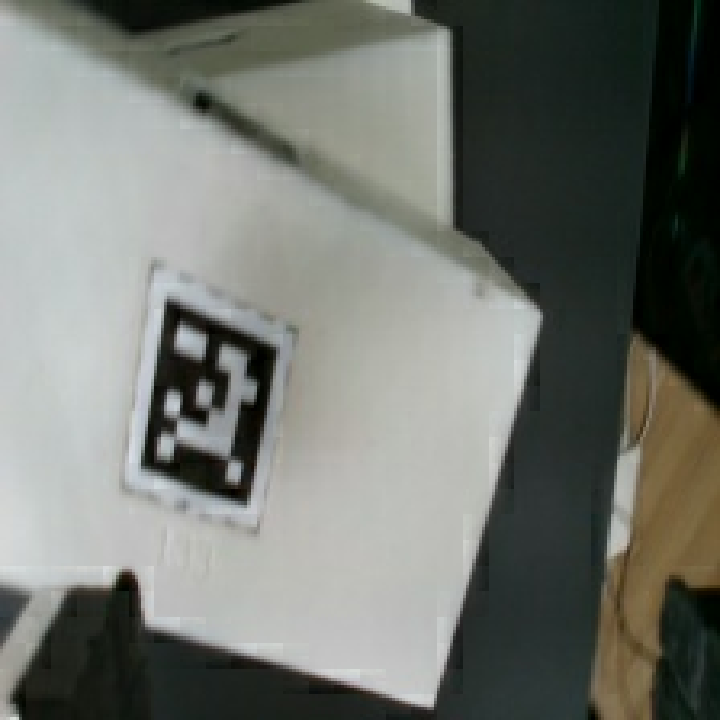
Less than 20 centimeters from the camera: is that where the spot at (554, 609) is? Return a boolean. False
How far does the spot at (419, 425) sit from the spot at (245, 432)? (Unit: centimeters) 3.4 centimeters
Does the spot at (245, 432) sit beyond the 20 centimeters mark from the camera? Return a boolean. False
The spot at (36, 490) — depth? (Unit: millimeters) 87 millimeters
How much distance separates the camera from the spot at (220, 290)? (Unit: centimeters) 8.8 centimeters
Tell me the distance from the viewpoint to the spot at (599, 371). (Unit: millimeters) 325 millimeters
